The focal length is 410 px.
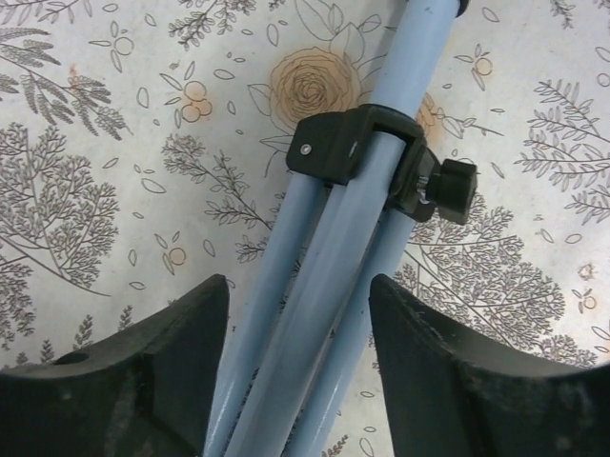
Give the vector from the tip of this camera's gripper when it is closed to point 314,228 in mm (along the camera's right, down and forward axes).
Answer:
(6, -20, 14)

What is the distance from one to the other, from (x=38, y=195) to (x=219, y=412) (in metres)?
0.120

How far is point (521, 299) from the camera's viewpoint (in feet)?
0.600

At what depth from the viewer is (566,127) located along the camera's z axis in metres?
0.185

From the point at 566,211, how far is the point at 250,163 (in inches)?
5.61

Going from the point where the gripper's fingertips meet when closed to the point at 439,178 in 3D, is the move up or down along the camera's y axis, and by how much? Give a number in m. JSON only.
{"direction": "up", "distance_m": 0.036}

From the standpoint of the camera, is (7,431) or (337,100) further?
(337,100)

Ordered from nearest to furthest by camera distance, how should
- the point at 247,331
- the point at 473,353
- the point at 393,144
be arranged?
1. the point at 473,353
2. the point at 393,144
3. the point at 247,331

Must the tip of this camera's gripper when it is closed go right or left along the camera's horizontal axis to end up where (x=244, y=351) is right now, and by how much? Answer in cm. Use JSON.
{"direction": "left", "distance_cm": 2.0}

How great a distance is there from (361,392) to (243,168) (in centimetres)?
11.1

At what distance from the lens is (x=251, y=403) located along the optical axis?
0.138 m

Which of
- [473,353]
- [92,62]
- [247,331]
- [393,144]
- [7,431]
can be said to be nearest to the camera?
[7,431]

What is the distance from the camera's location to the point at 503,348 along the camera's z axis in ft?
0.264

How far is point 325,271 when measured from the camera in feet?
0.430

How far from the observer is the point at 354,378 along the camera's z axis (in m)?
0.179

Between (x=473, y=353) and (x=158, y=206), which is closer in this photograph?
(x=473, y=353)

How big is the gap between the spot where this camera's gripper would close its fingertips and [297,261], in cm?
1.6

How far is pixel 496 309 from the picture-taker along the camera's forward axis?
18.2 cm

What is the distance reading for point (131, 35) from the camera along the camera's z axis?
0.585 ft

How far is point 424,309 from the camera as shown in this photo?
0.343 ft

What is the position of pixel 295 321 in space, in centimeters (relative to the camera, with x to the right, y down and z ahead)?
(-0.3, 3.0, 13.2)

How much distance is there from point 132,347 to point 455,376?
6.1 centimetres

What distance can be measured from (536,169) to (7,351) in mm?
245

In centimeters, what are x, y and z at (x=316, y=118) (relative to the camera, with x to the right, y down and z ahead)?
(0.5, -4.3, 16.0)

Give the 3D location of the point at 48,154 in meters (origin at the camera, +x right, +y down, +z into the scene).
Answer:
(-0.111, -0.032, 0.176)
